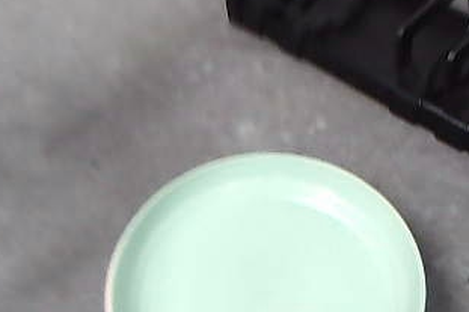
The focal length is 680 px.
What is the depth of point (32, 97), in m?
0.62
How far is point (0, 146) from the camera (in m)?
0.59
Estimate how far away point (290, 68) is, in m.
0.59
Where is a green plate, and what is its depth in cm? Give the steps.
Pixel: (264, 284)
Edges: (106, 295), (424, 295)
Size in pixels = 424 - 106 = 318 px
True size ≈ 20.1 cm
Distance from the camera = focal length * true size / size in pixels = 680 * 20.1 / 318 = 43.0 cm
